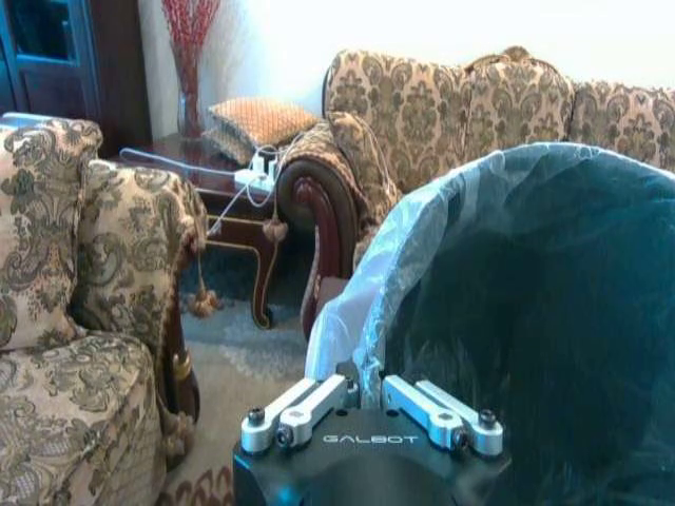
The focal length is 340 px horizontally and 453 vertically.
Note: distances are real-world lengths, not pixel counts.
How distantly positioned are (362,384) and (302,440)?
0.148 feet

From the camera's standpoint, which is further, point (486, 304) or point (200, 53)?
point (200, 53)

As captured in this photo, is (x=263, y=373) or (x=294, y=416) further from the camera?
(x=263, y=373)

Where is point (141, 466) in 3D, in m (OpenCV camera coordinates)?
(-0.480, 0.377, 0.792)

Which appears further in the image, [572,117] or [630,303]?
[572,117]

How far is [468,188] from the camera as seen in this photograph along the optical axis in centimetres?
20.4

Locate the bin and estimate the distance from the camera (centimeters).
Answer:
[548, 316], 26.3 centimeters

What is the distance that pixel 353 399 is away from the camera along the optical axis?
15.8cm

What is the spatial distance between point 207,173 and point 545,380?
4.907 feet

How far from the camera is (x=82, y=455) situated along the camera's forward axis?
1.869ft

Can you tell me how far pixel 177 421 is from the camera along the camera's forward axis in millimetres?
921

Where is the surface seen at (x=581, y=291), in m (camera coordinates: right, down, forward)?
(0.176, 0.020, 0.248)

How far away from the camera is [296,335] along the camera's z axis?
156.6 centimetres

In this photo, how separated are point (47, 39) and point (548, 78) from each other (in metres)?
2.559

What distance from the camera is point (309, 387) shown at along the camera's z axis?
15.5cm

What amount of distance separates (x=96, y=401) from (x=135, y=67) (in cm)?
182.8

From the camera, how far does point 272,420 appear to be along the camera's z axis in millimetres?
131

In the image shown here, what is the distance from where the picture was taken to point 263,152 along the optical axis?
1.486m
